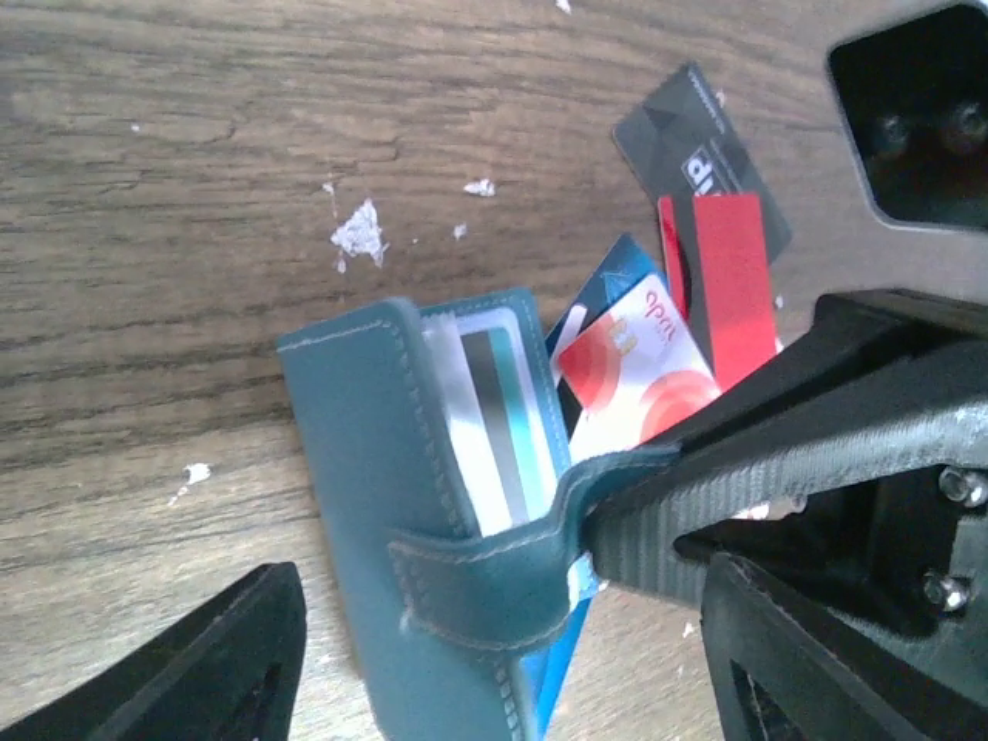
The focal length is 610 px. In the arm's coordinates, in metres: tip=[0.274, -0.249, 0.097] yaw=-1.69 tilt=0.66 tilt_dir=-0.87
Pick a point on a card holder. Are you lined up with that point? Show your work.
Card holder: at (365, 394)
Where the gripper would land, going straight down: (471, 576)
Offset right in the picture ~ -0.011 m
Offset up in the picture ~ 0.032 m
Picture right, in the arm's axes = (cos(yaw), sin(yaw)) = (cos(-1.69), sin(-1.69)) = (-0.119, -0.993)
Picture up, in the arm's axes = (-sin(yaw), cos(yaw)) = (0.993, -0.119)
Move = offset right * picture right + offset up * picture up = -0.011 * (-0.119, -0.993) + 0.032 * (0.993, -0.119) = (0.033, 0.007) m
Goal = tip + move = (0.274, -0.249) + (0.033, 0.007) = (0.307, -0.242) m
Length of the move = sqrt(0.033**2 + 0.007**2) = 0.034 m
Lined up (within 0.02 m)? 0.034 >= 0.02, so no
